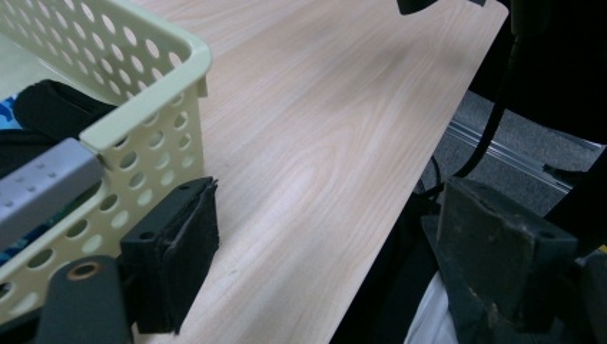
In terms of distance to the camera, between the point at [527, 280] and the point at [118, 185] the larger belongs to the point at [118, 185].
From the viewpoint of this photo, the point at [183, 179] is 0.179 m away.
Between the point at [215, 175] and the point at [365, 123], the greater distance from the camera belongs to the point at [365, 123].
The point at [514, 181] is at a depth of 1.398 m.
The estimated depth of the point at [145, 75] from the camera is 0.167 m.
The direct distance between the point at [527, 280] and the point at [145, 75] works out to 0.183 m.
